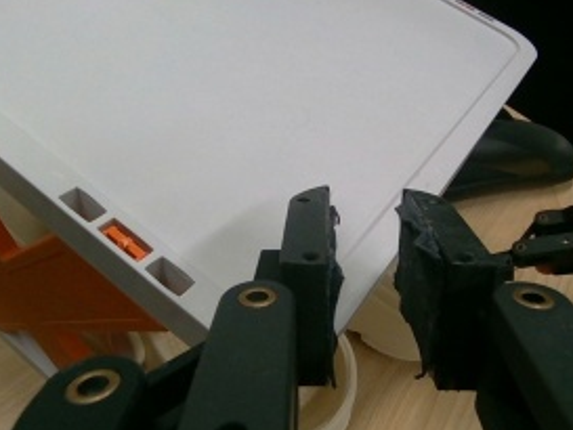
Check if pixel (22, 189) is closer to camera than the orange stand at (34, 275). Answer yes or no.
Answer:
yes
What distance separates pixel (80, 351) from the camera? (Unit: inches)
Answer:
I'd say 7.2 in.
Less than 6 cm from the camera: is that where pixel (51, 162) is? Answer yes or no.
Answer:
no
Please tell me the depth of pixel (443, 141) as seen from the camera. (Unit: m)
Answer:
It's 0.154 m away.
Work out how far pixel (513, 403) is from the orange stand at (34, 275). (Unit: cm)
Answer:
About 14.3 cm, straight-line.
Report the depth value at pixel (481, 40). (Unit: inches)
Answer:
Close to 8.7 in.
